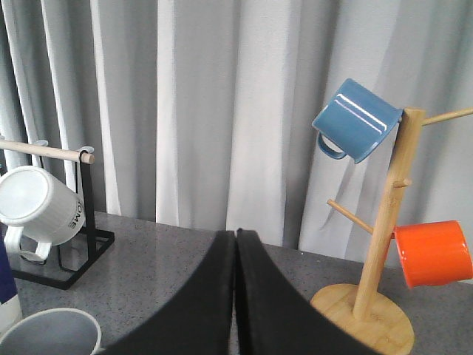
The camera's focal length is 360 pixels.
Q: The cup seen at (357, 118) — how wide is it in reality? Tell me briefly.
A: For the cup seen at (357, 118), the width is 2.6in.
